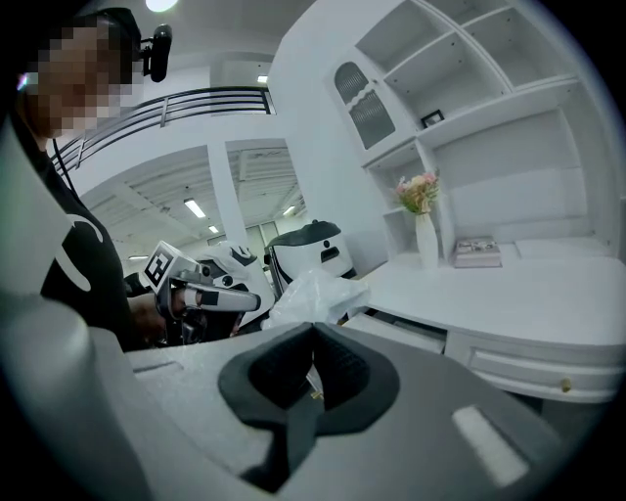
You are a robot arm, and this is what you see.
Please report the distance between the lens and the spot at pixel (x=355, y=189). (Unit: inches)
~44.5 in
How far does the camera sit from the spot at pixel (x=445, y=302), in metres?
~0.299 m
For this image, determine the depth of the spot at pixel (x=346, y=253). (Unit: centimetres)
~114.1 cm
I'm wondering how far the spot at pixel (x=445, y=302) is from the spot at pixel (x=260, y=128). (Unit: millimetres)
~2461 mm
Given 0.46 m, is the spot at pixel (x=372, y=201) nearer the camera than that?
No
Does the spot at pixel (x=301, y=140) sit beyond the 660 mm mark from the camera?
Yes
